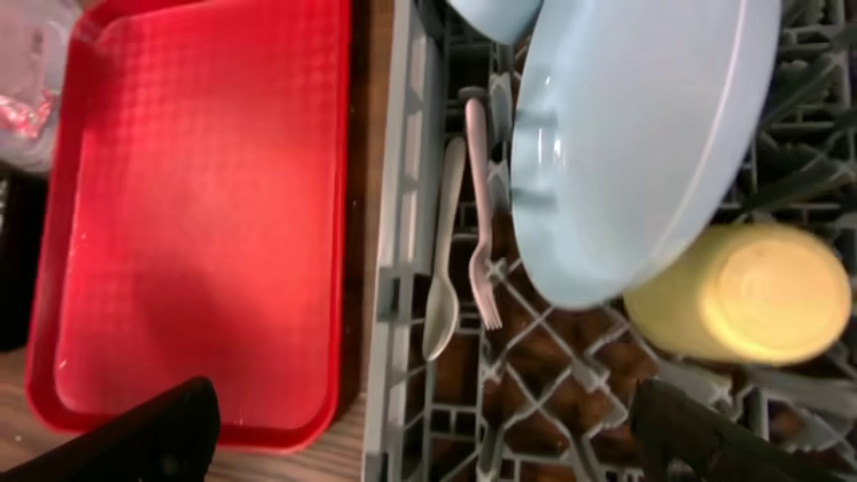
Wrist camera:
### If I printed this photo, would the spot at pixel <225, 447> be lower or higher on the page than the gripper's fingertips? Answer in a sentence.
In the photo, the spot at pixel <225, 447> appears lower than the gripper's fingertips.

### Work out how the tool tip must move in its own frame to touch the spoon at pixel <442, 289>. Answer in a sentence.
The fingertips will meet the spoon at pixel <442, 289> after a gripper-frame move of 1.1cm right, 7.9cm down and 17.7cm forward.

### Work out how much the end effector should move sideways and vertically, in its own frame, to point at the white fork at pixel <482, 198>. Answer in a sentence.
To line the gripper up with the white fork at pixel <482, 198> in its own frame, it should move 3.9cm right and 2.9cm down.

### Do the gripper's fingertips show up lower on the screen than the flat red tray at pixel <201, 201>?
Yes.

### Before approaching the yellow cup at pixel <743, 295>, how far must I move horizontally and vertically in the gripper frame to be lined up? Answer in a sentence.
The sideways and vertical offset from the gripper's axis to the yellow cup at pixel <743, 295> is 12.9cm right and 2.2cm down.

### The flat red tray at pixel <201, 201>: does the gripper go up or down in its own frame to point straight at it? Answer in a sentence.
In the end effector's frame, the vertical direction toward the flat red tray at pixel <201, 201> is down.

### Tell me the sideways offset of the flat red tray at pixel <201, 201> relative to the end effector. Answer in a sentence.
With respect to the gripper tips, the lateral displacement of the flat red tray at pixel <201, 201> is 19.9cm left.

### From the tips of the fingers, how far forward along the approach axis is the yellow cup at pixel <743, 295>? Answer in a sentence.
For the fingertips to be even with the yellow cup at pixel <743, 295>, the arm must advance 7.8cm.

